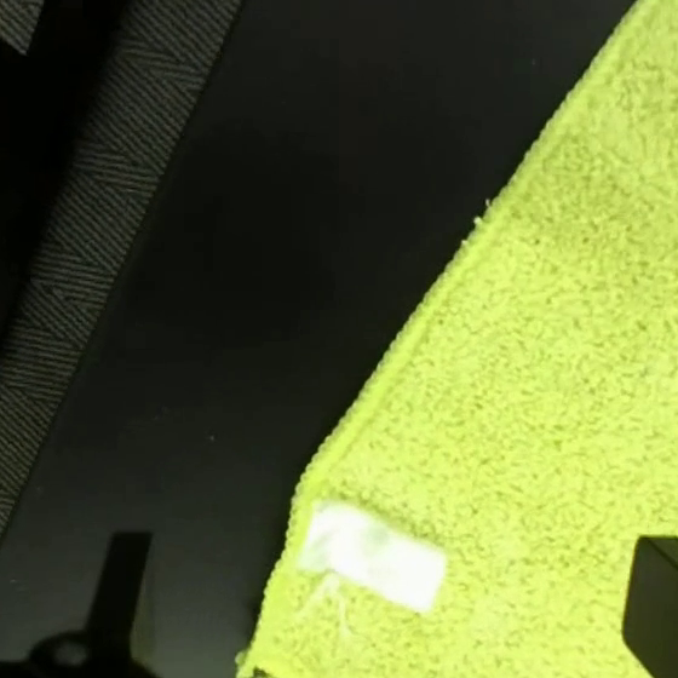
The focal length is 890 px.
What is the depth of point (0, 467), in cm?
104.1
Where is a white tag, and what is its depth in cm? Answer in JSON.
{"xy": [374, 557], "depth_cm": 23.5}
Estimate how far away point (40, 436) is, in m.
1.03
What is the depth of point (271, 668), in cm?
24.4
